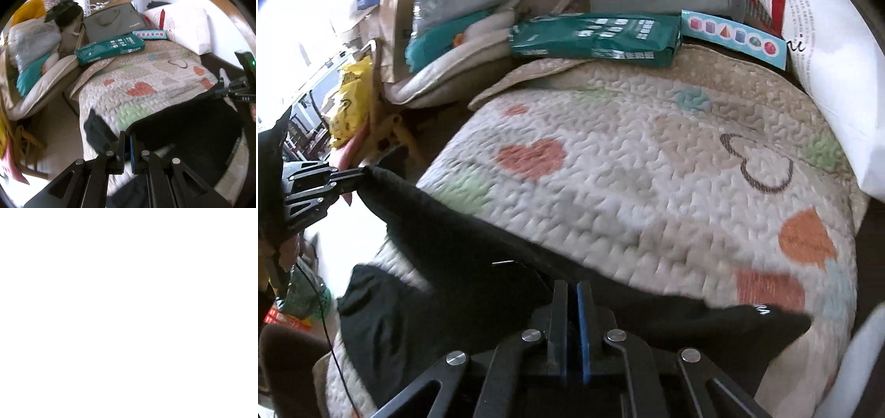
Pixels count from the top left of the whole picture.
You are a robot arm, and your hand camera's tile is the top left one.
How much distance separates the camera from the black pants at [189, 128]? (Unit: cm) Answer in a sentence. The black pants at [189, 128] is at a depth of 20.2 centimeters.
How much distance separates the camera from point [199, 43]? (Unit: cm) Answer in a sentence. Point [199, 43] is at a depth of 35.1 centimeters.
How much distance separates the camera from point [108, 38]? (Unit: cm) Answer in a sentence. Point [108, 38] is at a depth of 49.9 centimeters.
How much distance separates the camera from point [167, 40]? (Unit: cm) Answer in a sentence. Point [167, 40] is at a depth of 48.0 centimeters.
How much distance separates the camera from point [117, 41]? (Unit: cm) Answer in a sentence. Point [117, 41] is at a depth of 40.7 centimeters.
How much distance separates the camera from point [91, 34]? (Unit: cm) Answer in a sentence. Point [91, 34] is at a depth of 49.3 centimeters.
